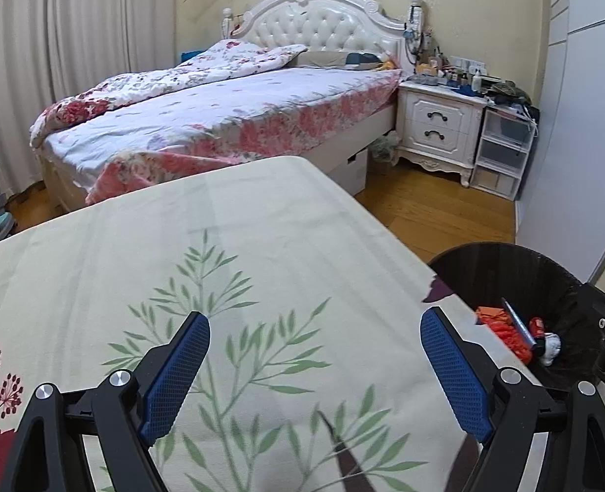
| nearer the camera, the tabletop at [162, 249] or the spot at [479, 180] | the tabletop at [162, 249] |
